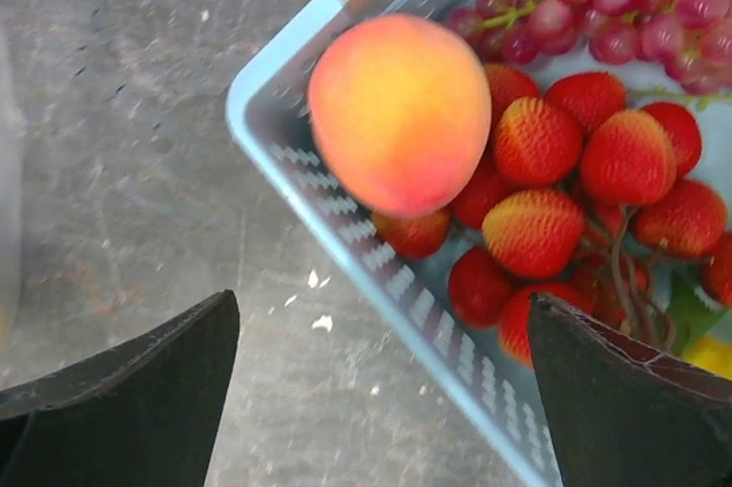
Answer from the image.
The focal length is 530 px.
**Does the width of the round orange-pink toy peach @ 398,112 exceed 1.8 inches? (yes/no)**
Yes

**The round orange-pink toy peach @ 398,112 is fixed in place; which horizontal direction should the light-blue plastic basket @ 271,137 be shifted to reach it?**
right

